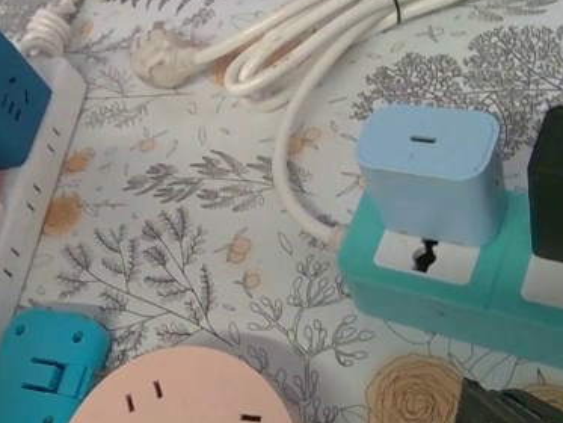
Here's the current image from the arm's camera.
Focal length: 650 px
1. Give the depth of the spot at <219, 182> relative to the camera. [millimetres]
About 336 millimetres.
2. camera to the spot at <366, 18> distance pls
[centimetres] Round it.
The depth is 34 centimetres.
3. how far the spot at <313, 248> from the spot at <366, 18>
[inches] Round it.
Estimated: 5 inches.
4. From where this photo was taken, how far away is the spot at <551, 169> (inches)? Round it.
The depth is 8 inches.
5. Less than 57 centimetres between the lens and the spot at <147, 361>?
yes
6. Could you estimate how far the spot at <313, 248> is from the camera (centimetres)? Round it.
Maybe 30 centimetres.
